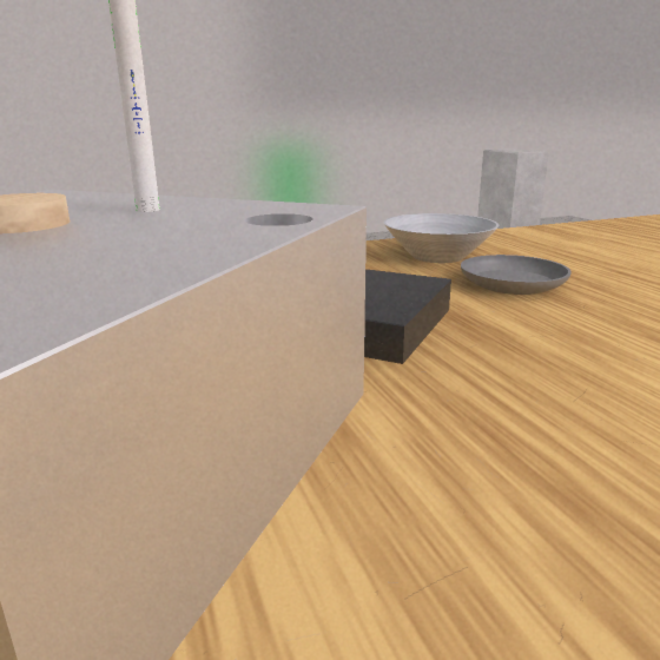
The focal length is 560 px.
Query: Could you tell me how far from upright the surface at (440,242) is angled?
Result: 40 deg
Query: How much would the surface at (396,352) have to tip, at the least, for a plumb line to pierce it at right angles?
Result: 89 deg
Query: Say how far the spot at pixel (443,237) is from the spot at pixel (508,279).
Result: 0.05 meters
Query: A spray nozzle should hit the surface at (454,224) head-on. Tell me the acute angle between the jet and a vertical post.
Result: 50 deg
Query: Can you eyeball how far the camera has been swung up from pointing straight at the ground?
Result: 69 deg
